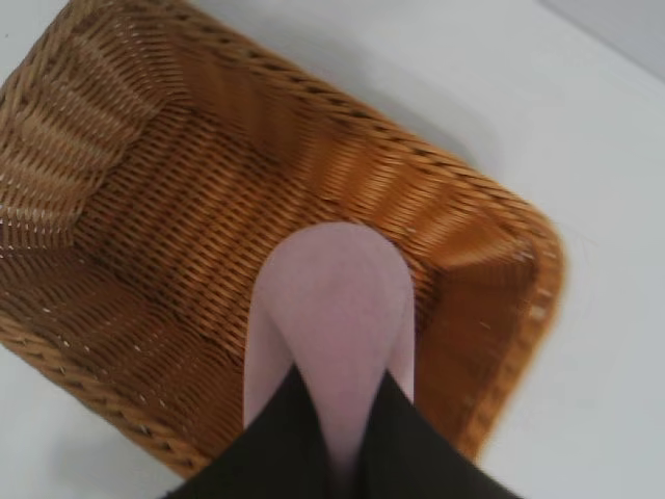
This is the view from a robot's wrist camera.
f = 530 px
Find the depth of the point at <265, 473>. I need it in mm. 69 millimeters
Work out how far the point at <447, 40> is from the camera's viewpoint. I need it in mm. 259 millimeters
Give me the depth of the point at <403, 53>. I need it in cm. 25.8 centimeters
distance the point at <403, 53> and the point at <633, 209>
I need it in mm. 129 millimeters
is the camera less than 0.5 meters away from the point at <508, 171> Yep
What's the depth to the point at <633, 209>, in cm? 24.7 centimeters
